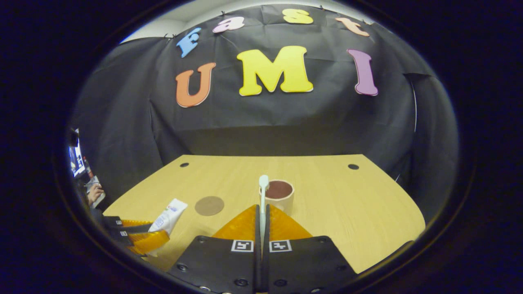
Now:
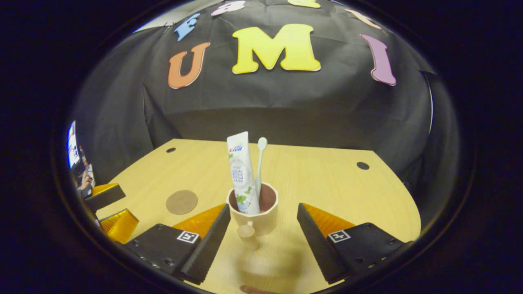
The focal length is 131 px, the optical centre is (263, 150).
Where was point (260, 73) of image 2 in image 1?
[263, 95]
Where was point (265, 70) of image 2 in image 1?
[267, 93]
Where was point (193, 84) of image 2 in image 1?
[202, 104]
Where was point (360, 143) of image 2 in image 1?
[351, 149]
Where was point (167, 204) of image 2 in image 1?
[196, 209]
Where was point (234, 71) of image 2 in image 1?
[241, 93]
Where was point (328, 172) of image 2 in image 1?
[325, 174]
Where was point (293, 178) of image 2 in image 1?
[298, 180]
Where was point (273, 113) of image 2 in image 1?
[276, 130]
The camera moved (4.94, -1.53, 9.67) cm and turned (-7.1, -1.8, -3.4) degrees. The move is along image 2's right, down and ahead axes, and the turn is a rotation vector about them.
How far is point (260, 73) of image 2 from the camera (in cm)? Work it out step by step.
Match in image 1: (263, 95)
Lens distortion: too large to triangulate
Depth ≈ 43.9 cm
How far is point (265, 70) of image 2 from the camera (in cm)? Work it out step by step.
Match in image 1: (267, 93)
Lens distortion: too large to triangulate
Depth ≈ 43.1 cm
